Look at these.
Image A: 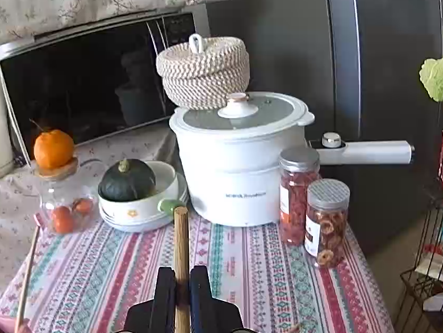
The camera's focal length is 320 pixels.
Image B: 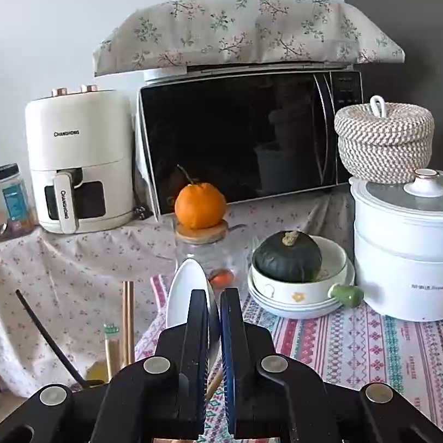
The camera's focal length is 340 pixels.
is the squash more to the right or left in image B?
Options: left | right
right
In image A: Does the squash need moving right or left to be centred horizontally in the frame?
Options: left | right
right
